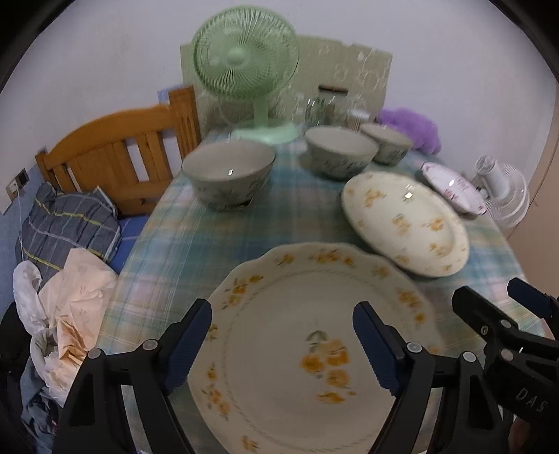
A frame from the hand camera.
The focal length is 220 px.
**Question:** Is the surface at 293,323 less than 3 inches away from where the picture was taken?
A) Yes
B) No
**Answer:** B

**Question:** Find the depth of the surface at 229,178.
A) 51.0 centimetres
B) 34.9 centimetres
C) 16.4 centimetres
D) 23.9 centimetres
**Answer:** D

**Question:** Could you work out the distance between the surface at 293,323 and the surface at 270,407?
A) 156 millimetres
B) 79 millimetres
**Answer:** B

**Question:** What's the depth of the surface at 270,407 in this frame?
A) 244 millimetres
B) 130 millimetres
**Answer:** B

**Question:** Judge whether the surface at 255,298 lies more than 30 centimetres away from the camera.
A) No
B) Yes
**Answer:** A

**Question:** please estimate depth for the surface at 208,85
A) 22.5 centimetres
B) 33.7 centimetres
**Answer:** B

